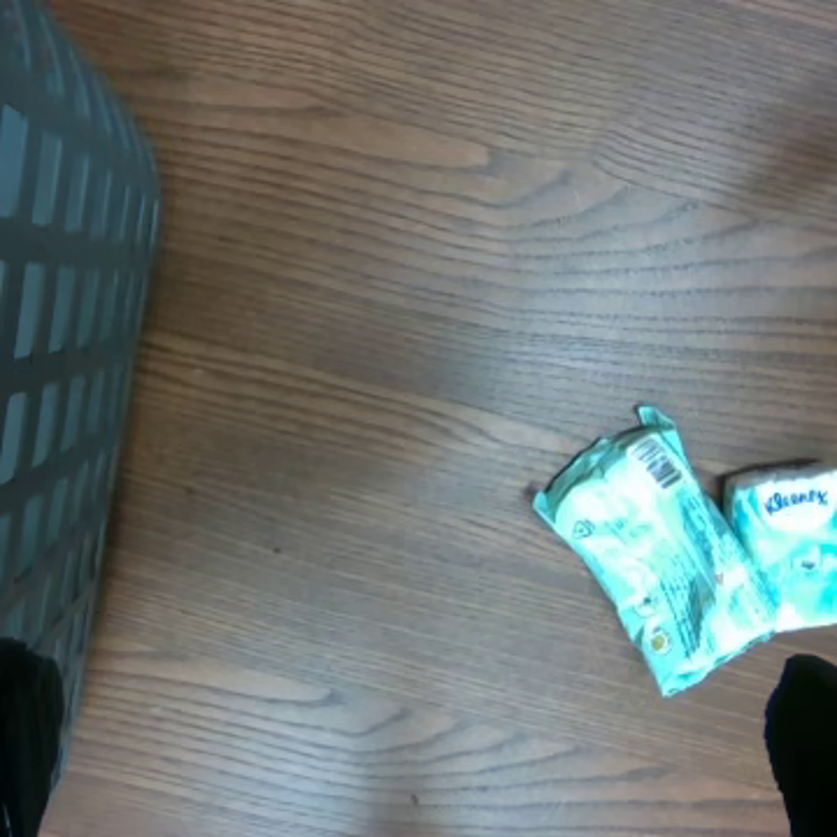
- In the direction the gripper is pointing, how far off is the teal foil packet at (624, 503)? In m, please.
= 0.233
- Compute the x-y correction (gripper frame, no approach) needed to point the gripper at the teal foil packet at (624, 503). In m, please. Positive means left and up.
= (-0.102, -0.120)
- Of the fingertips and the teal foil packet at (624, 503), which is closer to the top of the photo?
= the teal foil packet at (624, 503)
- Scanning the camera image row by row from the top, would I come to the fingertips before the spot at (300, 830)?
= yes
